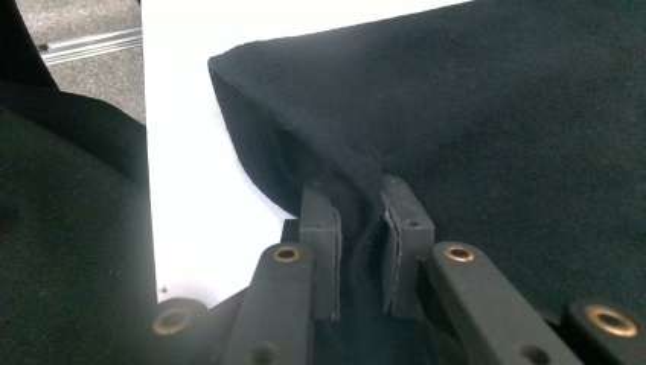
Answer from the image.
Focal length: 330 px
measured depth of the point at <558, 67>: 14.7 cm
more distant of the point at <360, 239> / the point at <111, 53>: the point at <111, 53>
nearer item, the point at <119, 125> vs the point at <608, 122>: the point at <608, 122>
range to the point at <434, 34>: 15.4 cm
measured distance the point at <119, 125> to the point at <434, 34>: 20.6 cm
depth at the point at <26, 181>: 17.8 cm
